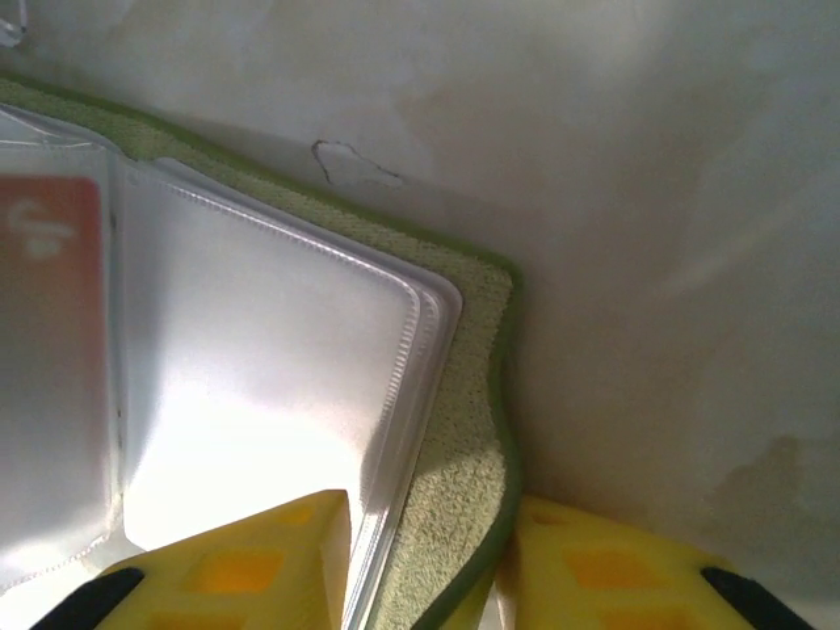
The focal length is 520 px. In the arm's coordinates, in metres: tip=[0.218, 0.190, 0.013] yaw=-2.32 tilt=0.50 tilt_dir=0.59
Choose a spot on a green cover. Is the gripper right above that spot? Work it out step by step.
Green cover: pixel (456, 525)
Spot straight below the gripper: (426, 512)
Offset right in the picture ≈ 0.006 m
Offset up in the picture ≈ 0.000 m
Picture right, in the arm's axes = (cos(yaw), sin(yaw)) = (cos(-2.32), sin(-2.32)) = (-0.681, -0.732)
Picture up, in the arm's axes = (-sin(yaw), cos(yaw)) = (0.732, -0.681)
Move = offset right * picture right + offset up * picture up = 0.006 * (-0.681, -0.732) + 0.000 * (0.732, -0.681) = (-0.004, -0.004) m
New position = tip + move = (0.218, 0.190) + (-0.004, -0.004) = (0.214, 0.186) m
Distance to move = sqrt((-0.004)^2 + (-0.004)^2) = 0.006 m
Lined up (within 0.02 m)? 0.006 < 0.02, so yes
